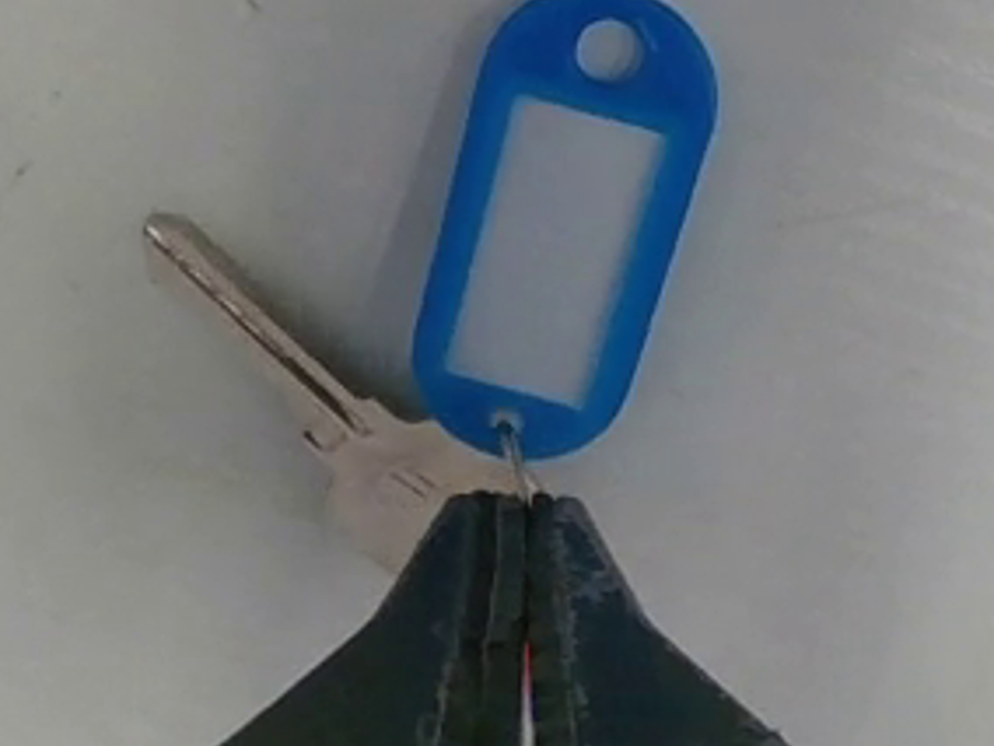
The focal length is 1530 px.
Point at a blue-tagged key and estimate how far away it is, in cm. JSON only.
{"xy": [593, 117], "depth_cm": 14.1}
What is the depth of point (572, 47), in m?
0.138
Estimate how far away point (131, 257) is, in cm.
15.8
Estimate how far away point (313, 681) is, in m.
0.096
